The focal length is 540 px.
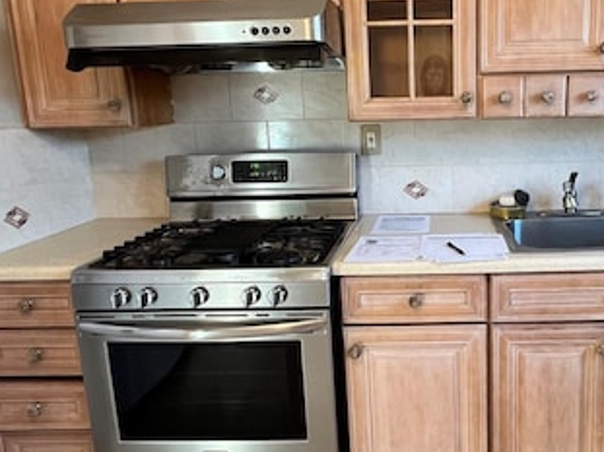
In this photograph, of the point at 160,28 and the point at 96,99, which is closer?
the point at 160,28

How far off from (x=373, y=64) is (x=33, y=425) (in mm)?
1628

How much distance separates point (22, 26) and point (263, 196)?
3.25 ft

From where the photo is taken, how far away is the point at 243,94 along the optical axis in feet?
7.45

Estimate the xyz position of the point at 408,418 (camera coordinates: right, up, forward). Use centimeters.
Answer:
(36, -61, 174)

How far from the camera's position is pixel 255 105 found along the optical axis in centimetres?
227

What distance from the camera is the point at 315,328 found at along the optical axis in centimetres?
166

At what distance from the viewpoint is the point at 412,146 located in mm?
2147

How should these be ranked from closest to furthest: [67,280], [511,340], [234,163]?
[511,340]
[67,280]
[234,163]

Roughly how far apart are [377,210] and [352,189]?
0.18 metres

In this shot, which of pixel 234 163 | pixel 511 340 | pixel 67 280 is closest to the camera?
pixel 511 340

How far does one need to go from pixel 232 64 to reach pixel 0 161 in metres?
0.84

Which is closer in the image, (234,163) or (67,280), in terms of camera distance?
(67,280)

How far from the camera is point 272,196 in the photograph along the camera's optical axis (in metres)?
2.24

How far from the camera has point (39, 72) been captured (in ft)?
6.90

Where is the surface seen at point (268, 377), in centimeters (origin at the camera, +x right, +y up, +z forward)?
(-8, -46, 177)

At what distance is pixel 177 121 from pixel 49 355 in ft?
3.20

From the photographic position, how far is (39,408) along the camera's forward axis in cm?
202

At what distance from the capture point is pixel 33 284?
1.93m

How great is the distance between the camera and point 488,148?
6.78 ft

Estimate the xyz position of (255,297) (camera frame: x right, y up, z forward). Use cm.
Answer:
(-12, -20, 167)

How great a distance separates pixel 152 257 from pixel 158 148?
732mm
